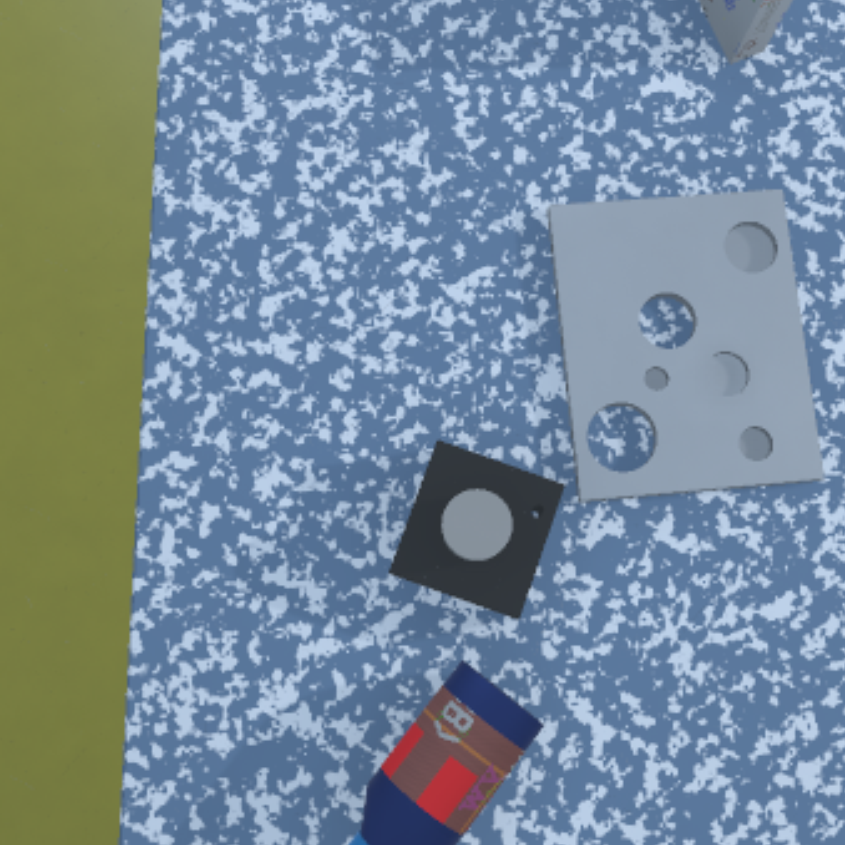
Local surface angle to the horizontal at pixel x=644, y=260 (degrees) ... 0
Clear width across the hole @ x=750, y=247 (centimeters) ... 3
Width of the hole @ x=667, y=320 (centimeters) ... 3
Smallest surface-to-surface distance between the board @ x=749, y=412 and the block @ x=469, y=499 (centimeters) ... 1
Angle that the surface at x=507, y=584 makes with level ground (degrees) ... 0
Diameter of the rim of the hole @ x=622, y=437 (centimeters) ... 4
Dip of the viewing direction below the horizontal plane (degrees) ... 79
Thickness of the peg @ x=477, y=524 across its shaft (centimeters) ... 3
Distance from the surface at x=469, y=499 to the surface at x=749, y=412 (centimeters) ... 16
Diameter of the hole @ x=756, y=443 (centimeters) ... 2
